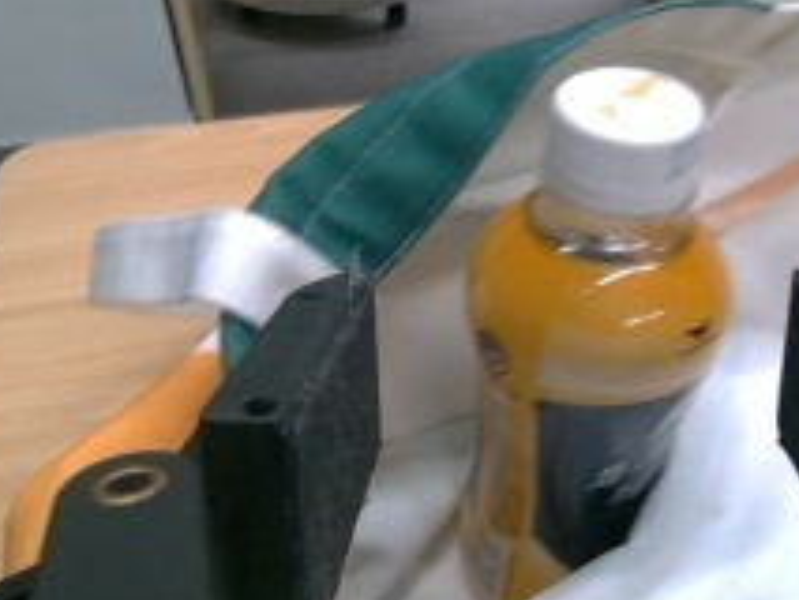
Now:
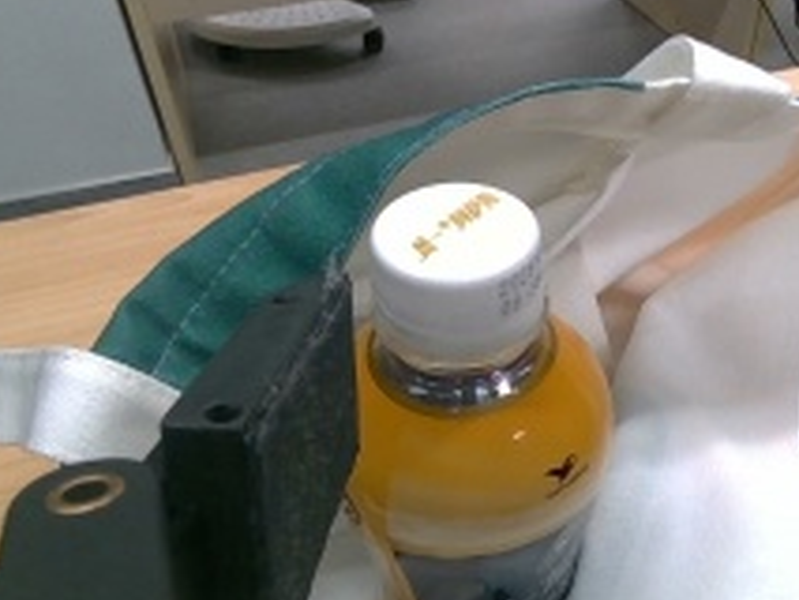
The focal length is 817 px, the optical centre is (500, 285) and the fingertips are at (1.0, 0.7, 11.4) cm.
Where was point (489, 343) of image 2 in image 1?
[651, 205]
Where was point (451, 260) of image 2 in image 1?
[630, 125]
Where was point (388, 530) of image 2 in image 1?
[534, 378]
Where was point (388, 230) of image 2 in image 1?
[573, 97]
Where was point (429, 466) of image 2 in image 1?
[583, 315]
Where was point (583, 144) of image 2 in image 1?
[694, 69]
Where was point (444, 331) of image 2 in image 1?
[616, 187]
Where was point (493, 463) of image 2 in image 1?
[640, 316]
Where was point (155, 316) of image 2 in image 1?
[301, 191]
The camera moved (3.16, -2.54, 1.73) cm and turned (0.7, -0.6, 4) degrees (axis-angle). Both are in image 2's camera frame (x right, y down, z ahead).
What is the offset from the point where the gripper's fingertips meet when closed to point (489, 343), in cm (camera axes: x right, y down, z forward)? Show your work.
In image 1: (651, 205)
Lens distortion: small
With the camera's turn undone = (651, 205) rotated by (-0.7, 0.6, -4) degrees = (654, 204)
Parallax in x = 654 - 489 = 165 px
Pixels from centre = 654 - 500 = 154 px
Depth = (focal length * move right - pixels from centre * move ahead) / parallax = (817 * 3.16 - 154 * 1.73) / 165 = (2581.72 - 266.42) / 165 = 2315.3 / 165 = 14.0 cm
Right of the camera = (x - centre x) * depth / focal length = (489 - 500) * 14.0 / 817 = -0.2 cm
Down from the camera = (y - centre y) * depth / focal length = (343 - 285) * 14.0 / 817 = 1.0 cm
From the fingertips = (right, down, depth) - fingertips = (-0.2, 1.0, 14.0) - (1.0, 0.7, 11.4) = (-1.2, 0.3, 2.6) cm
Between the fingers? no
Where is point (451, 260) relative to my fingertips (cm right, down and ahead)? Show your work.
In image 1: (630, 125)
Lens distortion: small
With the camera's turn undone = (630, 125) rotated by (-0.7, 0.6, -4) degrees = (627, 126)
Parallax in x = 627 - 451 = 176 px
Pixels from centre = 627 - 500 = 127 px
Depth = (focal length * move right - pixels from centre * move ahead) / parallax = (817 * 3.16 - 127 * 1.73) / 176 = (2581.72 - 219.71) / 176 = 2362.01 / 176 = 13.4 cm
Right of the camera = (x - centre x) * depth / focal length = (451 - 500) * 13.4 / 817 = -0.8 cm
Down from the camera = (y - centre y) * depth / focal length = (260 - 285) * 13.4 / 817 = -0.4 cm
From the fingertips = (right, down, depth) - fingertips = (-0.8, -0.4, 13.4) - (1.0, 0.7, 11.4) = (-1.8, -1.1, 2.0) cm
Between the fingers? no
